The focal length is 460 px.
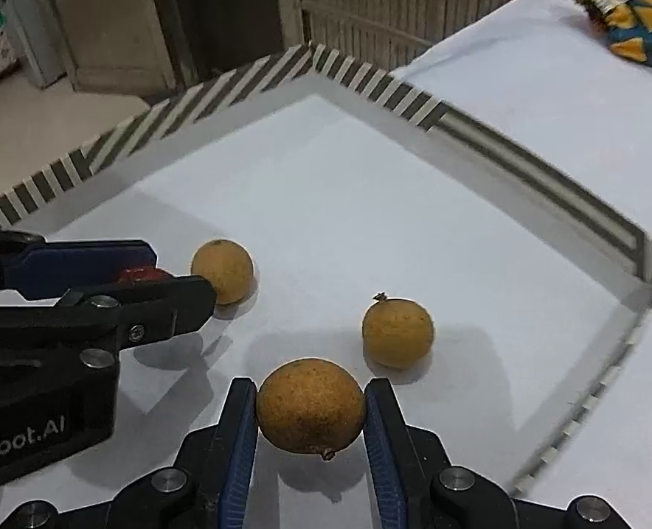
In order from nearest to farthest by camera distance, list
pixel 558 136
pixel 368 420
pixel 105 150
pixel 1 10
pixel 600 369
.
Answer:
pixel 368 420 < pixel 600 369 < pixel 105 150 < pixel 558 136 < pixel 1 10

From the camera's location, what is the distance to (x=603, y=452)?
0.13 m

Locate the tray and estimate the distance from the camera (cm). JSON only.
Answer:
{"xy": [542, 176], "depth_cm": 17.5}

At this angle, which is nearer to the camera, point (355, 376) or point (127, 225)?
point (355, 376)

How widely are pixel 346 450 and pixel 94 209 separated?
0.573ft

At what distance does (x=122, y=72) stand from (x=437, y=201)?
2089 mm

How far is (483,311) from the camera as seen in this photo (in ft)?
0.55

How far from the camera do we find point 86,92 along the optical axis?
201.5 cm

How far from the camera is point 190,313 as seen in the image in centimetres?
13.7

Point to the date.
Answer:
[140,275]

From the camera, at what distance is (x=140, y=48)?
1681 millimetres

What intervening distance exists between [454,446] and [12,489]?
0.529 feet

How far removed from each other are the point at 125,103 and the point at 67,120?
1.025 feet

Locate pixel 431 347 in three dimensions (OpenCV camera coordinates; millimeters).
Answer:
(38, 30, 159)

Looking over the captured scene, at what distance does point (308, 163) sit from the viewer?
0.745ft

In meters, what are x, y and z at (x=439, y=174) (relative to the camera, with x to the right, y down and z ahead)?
(0.057, -0.045, 0.218)

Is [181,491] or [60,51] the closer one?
[181,491]

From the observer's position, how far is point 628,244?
15.3 centimetres

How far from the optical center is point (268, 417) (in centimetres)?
11.0
